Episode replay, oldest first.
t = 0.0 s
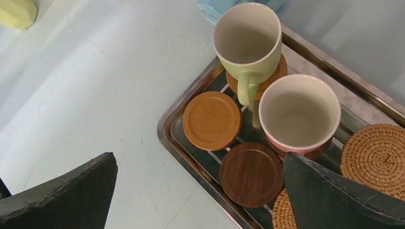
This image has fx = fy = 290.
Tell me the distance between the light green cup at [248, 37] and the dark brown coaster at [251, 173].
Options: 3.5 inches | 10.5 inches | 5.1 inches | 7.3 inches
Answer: 7.3 inches
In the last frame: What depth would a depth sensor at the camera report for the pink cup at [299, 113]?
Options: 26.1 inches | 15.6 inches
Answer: 15.6 inches
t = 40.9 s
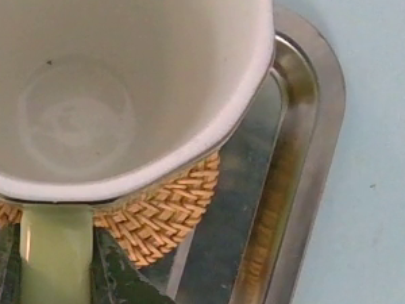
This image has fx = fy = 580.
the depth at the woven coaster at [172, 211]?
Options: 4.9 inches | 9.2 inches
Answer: 9.2 inches
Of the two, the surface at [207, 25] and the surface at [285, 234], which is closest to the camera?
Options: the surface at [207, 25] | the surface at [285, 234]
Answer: the surface at [207, 25]
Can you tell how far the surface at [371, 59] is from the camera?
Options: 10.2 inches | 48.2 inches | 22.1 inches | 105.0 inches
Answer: 10.2 inches
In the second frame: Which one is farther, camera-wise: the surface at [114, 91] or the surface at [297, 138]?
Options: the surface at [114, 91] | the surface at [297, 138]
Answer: the surface at [297, 138]
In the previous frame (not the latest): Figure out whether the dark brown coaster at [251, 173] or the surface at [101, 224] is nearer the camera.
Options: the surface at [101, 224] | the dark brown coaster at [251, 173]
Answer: the surface at [101, 224]
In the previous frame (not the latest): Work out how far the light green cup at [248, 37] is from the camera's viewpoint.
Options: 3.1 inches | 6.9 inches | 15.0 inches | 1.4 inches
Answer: 15.0 inches
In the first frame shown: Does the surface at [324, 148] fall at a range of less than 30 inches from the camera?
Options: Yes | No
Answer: Yes
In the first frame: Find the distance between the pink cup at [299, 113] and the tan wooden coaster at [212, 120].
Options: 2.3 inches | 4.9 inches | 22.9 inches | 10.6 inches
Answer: 4.9 inches
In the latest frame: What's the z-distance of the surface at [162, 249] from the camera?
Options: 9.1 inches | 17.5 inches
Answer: 9.1 inches
